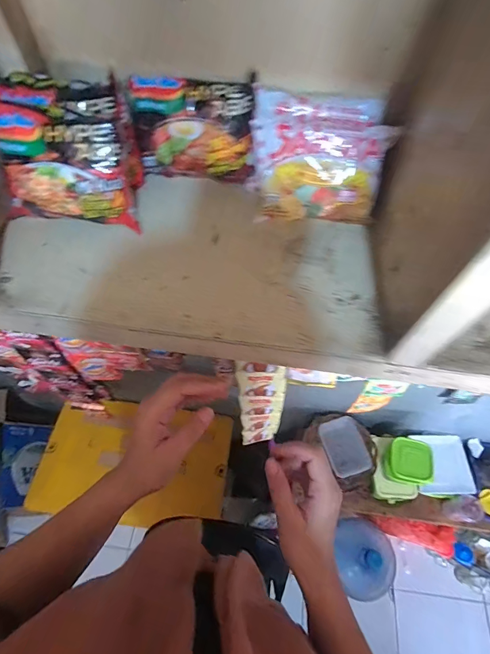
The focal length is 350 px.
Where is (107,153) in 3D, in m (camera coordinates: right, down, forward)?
(-0.127, -0.159, 0.319)

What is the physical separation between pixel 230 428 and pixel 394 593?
1.03 m

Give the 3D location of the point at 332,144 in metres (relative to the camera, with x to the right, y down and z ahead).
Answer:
(0.087, -0.181, 0.345)

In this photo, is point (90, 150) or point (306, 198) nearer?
point (90, 150)

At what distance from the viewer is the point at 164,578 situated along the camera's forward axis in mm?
324

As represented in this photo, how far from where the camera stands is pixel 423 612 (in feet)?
4.84

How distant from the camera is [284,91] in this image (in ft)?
1.16

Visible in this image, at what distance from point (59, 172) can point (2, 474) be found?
4.590 feet

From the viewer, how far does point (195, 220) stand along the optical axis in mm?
379

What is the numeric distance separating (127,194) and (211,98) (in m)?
0.12

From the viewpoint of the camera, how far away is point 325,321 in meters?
0.33

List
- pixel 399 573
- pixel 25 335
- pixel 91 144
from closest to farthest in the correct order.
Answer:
pixel 91 144 → pixel 25 335 → pixel 399 573

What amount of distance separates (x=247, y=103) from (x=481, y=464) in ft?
4.83

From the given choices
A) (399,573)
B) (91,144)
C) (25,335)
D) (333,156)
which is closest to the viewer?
(91,144)

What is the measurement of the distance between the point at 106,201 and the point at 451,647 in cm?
205.6

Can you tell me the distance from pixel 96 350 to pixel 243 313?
0.44 metres

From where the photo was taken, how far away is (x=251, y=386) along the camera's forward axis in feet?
2.25

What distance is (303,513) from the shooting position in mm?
317

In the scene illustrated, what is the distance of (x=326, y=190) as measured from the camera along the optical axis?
363 mm

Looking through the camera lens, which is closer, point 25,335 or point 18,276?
point 18,276

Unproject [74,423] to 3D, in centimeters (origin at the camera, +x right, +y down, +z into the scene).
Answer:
(-67.9, 38.4, 138.0)

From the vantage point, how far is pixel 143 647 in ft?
0.75

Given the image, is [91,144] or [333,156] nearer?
[91,144]
